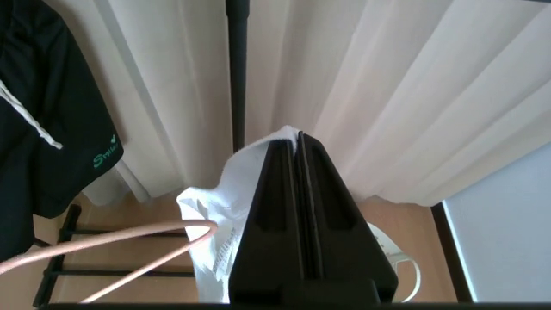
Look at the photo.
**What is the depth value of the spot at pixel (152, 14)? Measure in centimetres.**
The depth is 47.7 cm.

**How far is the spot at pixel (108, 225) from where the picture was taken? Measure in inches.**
45.7 in.

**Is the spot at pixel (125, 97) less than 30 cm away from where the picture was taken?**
No

